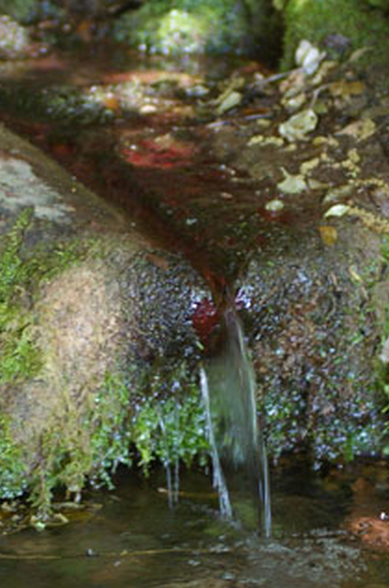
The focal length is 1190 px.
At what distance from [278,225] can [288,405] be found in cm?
87

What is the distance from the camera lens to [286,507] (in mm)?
5256

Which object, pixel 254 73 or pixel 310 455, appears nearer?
pixel 310 455

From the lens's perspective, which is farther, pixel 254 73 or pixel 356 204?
pixel 254 73

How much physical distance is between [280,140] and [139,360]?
1740 mm

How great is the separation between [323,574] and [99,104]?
12.0 feet

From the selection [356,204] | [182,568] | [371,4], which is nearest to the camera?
[182,568]

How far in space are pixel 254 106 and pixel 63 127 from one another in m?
1.14

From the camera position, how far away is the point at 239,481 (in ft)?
17.6

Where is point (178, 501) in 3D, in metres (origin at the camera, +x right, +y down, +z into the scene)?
(-0.07, 0.93, 5.32)

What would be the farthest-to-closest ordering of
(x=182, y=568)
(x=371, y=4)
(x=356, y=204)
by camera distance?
(x=371, y=4) > (x=356, y=204) > (x=182, y=568)

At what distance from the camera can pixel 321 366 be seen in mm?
5581

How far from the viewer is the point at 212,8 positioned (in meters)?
8.33

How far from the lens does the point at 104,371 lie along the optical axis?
5353mm

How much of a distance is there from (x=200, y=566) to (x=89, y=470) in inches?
31.1

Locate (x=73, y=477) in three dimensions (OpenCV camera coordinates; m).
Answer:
(-0.54, 0.81, 5.25)

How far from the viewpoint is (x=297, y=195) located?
6.01 m

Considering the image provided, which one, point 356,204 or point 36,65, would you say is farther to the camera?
point 36,65

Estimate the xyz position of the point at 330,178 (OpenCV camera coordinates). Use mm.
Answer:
(689, -579, 6083)

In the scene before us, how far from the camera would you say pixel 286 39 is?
7422mm

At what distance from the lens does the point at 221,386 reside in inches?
215

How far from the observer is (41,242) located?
5.47m

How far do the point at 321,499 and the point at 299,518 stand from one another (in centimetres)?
18
